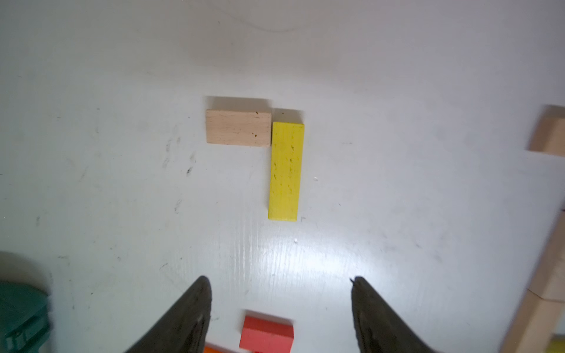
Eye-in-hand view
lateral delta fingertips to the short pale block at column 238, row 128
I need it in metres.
0.039 metres to the left
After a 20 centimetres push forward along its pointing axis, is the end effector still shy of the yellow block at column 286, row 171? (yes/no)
no
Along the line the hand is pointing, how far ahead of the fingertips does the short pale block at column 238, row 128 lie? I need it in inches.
4.5 inches
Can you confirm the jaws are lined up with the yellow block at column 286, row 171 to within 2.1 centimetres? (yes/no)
yes
